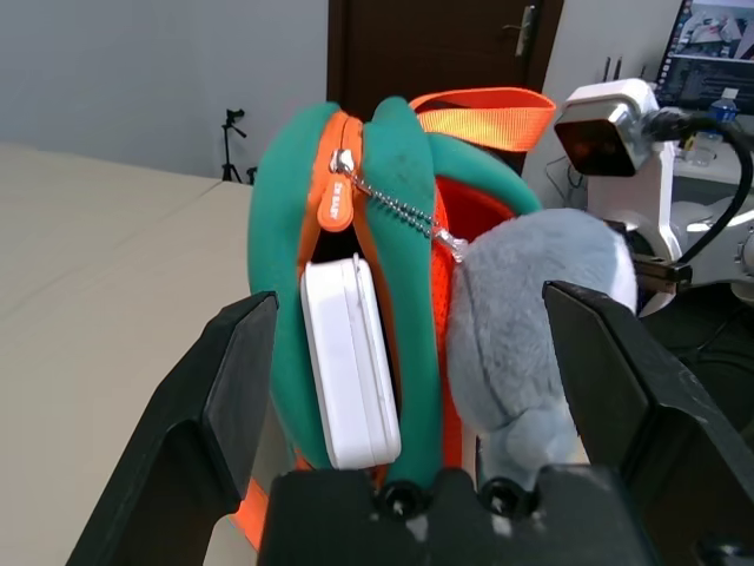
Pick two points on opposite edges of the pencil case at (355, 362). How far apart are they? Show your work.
Actual span ≈ 3.0 cm
Endpoints: (312, 370), (385, 358)
Apparent span = √((385 − 312)² + (370 − 358)²) = 74 px
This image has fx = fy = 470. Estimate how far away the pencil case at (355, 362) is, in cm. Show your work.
Depth = focal length × actual span ÷ apparent span = 470 × 3.0 ÷ 74 = 19.1 cm
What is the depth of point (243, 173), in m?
2.60
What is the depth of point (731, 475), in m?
0.06
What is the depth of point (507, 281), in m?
0.17
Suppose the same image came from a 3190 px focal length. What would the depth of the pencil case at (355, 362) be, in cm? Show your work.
Depth = focal length × actual span ÷ apparent span = 3190 × 3.0 ÷ 74 = 129.3 cm
